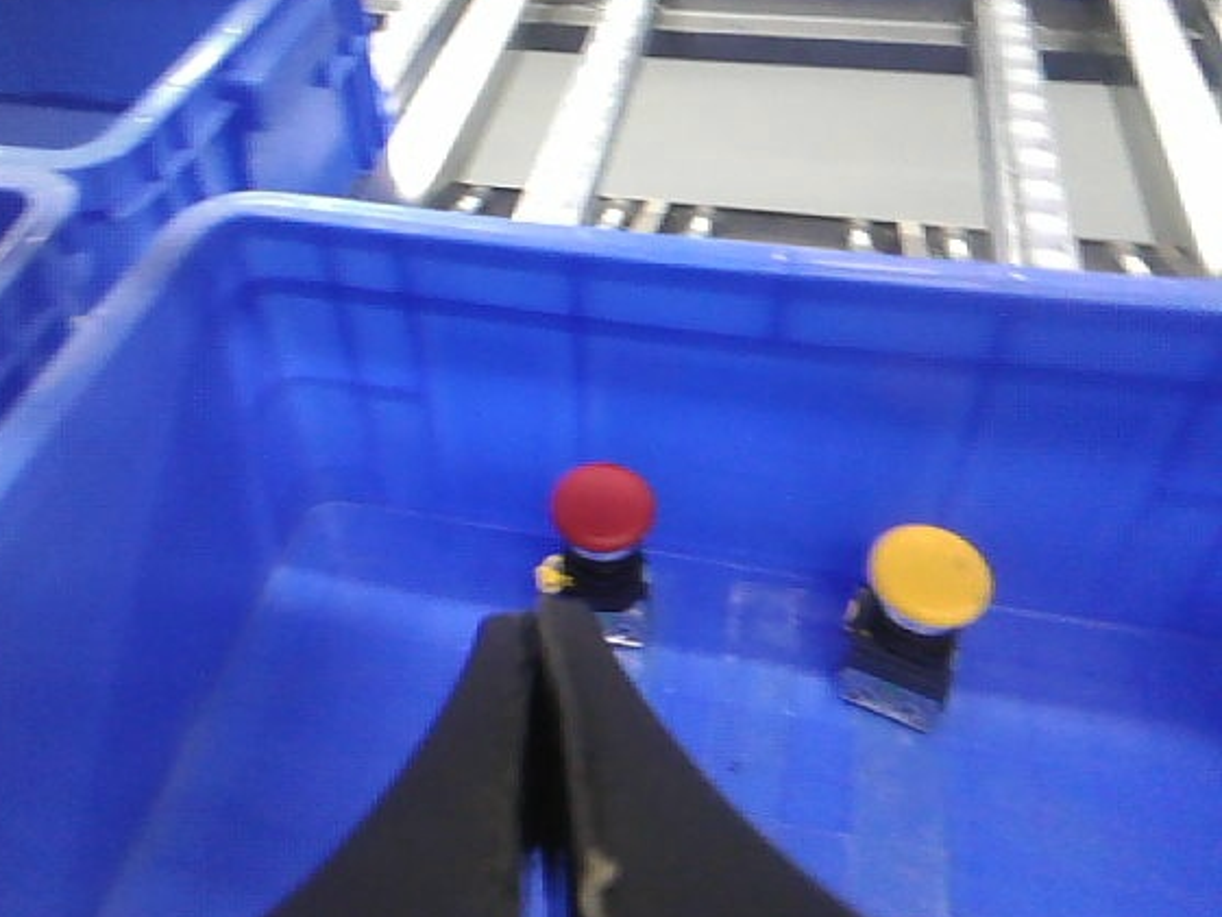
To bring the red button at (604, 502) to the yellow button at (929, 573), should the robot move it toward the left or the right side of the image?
right
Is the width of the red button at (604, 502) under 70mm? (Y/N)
Y
